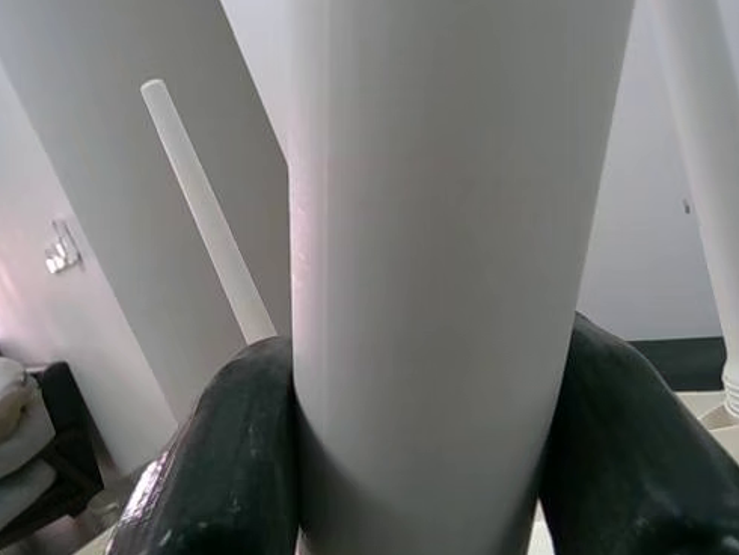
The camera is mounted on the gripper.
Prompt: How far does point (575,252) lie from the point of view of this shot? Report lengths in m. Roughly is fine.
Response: Estimated at 0.06 meters.

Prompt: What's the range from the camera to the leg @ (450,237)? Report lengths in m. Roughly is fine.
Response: It's roughly 0.06 meters from the lens.

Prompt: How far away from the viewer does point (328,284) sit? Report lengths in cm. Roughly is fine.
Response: Roughly 6 centimeters.

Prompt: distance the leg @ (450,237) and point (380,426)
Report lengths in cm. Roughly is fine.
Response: 2 centimeters or so.

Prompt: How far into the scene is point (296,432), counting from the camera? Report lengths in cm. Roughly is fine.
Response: 7 centimeters or so.

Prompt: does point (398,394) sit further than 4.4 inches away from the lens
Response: Nope

